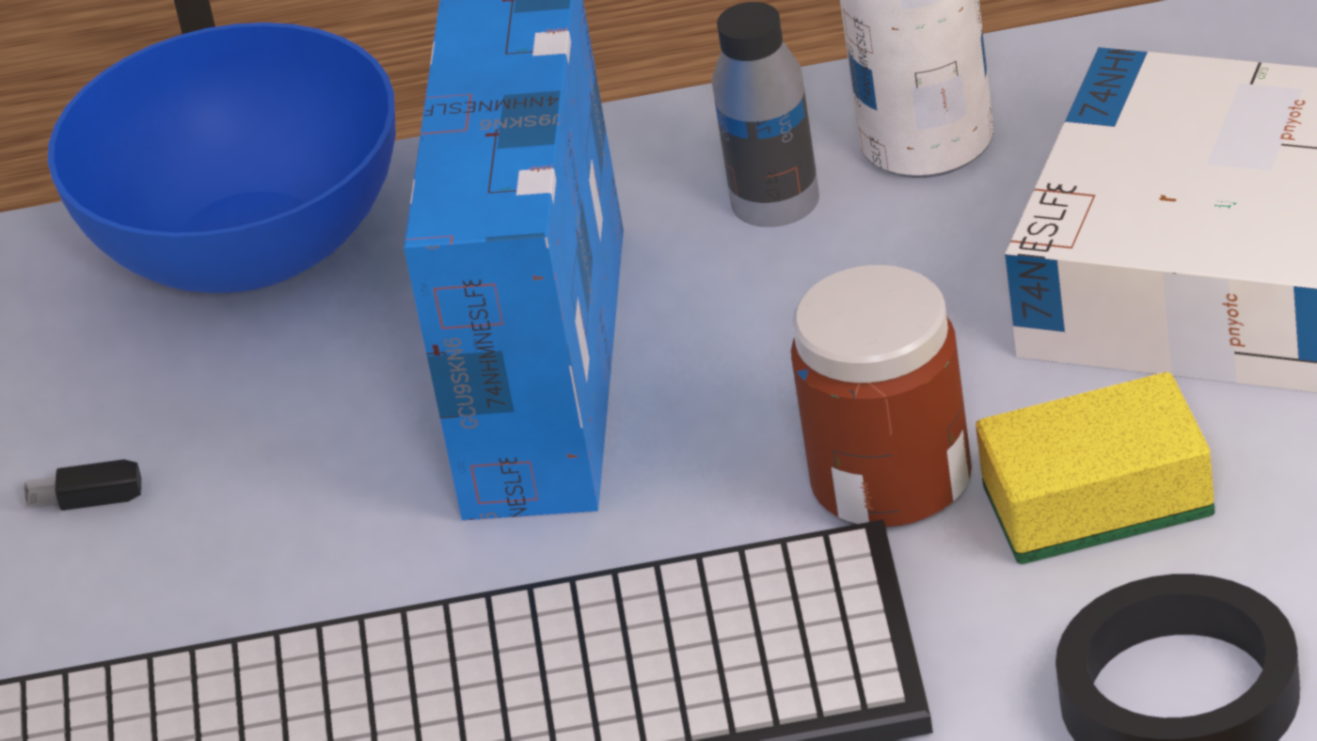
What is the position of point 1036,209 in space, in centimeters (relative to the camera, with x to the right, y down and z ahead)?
(17.4, -7.4, 228.3)

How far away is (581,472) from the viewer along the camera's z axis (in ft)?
7.355

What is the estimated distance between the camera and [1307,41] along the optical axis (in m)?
2.459

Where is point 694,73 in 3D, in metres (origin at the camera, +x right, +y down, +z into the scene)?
(0.030, -0.242, 4.052)

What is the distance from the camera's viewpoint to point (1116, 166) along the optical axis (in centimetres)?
229.9

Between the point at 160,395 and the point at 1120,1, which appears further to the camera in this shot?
the point at 1120,1

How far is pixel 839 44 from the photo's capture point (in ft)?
13.309

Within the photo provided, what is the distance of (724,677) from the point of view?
7.022ft

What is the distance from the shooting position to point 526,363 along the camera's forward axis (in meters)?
2.202

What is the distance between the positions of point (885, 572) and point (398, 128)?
1.918 meters

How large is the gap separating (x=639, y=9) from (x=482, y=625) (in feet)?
6.533

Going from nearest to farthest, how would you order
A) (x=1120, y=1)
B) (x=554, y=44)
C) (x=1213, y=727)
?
(x=1213, y=727) → (x=554, y=44) → (x=1120, y=1)

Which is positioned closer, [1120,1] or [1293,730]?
[1293,730]

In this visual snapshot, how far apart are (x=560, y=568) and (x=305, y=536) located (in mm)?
125

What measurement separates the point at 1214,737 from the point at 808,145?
1.466ft

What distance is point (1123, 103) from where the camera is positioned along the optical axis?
2.335m

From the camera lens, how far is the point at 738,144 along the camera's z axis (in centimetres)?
237.4

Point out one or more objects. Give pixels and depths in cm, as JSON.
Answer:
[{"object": "jar", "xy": [880, 396], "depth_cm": 216.7}, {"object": "plug", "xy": [87, 485], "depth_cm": 229.9}]
